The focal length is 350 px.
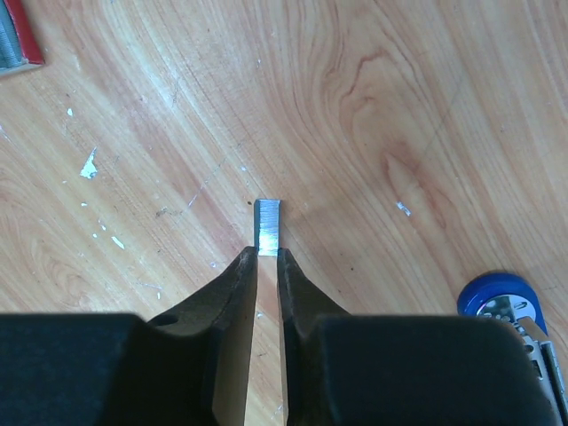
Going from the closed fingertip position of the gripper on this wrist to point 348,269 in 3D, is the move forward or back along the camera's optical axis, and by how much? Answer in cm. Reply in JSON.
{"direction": "forward", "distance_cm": 3.3}

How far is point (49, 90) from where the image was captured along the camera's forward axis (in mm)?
165

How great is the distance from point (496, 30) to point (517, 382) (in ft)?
0.52

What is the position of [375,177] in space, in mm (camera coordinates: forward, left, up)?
(165, -45, 16)

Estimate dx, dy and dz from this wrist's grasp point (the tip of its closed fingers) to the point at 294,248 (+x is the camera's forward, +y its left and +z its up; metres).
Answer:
(0.032, -0.013, 0.000)

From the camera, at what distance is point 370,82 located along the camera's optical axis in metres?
0.15

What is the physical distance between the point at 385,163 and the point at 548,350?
109 mm

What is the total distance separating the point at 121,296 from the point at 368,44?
0.615 feet

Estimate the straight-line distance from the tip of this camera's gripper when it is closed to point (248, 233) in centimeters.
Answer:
3.4

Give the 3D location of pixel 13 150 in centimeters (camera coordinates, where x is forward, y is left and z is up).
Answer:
(17.7, 13.9, 3.1)

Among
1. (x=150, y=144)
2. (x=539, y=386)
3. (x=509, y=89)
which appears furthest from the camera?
(x=150, y=144)

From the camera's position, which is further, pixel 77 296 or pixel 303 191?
pixel 77 296

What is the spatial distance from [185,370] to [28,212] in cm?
18.8

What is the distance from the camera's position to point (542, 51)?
141mm

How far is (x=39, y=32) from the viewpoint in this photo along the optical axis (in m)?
0.16

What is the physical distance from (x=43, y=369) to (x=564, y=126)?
0.19m

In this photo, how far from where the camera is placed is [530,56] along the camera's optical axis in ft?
0.47

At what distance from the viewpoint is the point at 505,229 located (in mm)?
167

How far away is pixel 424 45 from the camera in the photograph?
0.14m

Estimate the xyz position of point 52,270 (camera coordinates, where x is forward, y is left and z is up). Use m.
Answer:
(0.200, 0.134, -0.035)

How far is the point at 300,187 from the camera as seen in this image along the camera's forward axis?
0.558 feet

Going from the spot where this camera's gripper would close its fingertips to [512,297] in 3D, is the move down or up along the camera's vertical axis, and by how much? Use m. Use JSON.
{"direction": "down", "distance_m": 0.023}

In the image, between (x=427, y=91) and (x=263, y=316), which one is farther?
(x=263, y=316)

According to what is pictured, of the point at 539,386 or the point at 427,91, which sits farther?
the point at 427,91

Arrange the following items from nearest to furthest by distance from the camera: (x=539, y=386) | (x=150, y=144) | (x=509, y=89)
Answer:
(x=539, y=386)
(x=509, y=89)
(x=150, y=144)

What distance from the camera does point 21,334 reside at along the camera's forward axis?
3.2 centimetres

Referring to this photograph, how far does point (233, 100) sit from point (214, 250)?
0.257 ft
